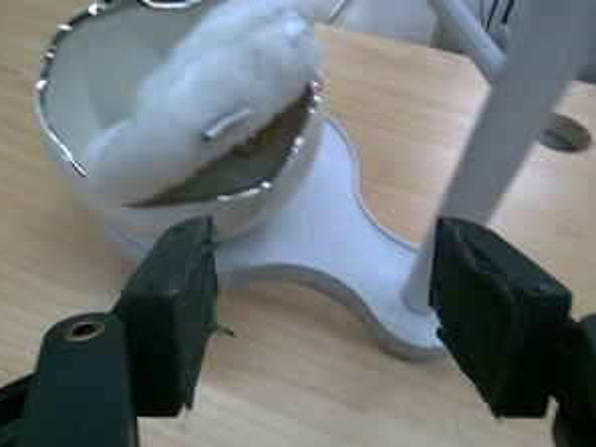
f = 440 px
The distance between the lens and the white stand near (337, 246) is twenty-four centimetres.
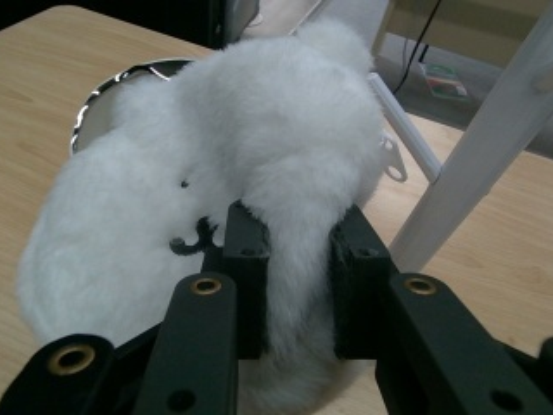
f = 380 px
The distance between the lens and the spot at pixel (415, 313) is six centimetres.
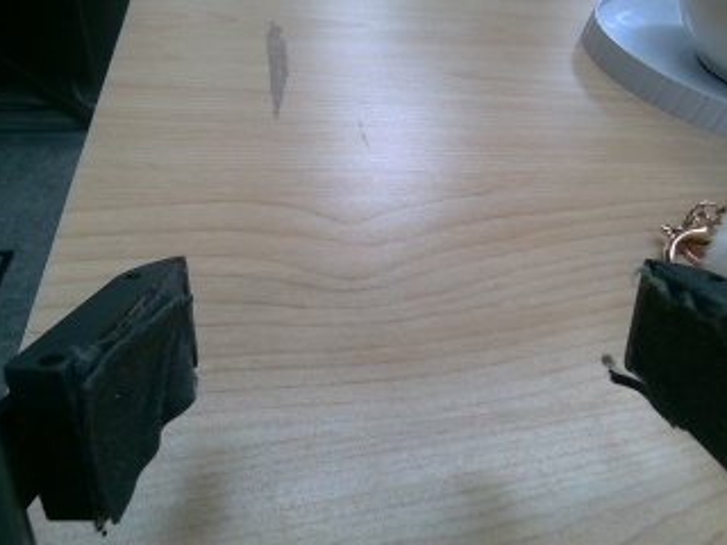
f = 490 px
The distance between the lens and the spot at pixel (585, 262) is seventeen centimetres.
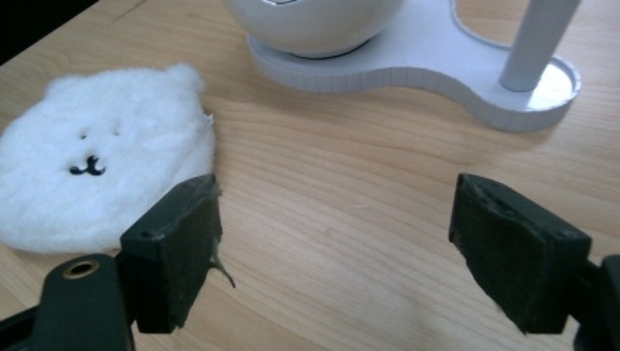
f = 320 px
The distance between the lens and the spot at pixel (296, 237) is seventeen centimetres.
